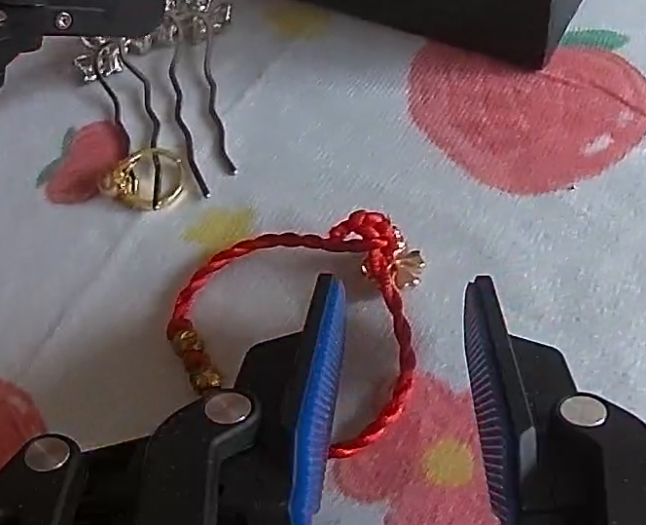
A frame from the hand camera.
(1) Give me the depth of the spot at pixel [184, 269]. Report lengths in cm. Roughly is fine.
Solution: 16 centimeters
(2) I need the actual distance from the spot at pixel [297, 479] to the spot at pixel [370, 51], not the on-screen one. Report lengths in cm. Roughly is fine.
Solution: 15 centimeters
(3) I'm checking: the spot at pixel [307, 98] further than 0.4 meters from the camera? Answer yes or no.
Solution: no
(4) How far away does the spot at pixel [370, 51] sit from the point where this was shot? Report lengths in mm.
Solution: 193 millimeters
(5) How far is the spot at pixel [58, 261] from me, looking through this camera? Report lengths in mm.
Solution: 167 millimeters
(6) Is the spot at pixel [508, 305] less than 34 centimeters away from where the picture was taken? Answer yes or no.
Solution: yes
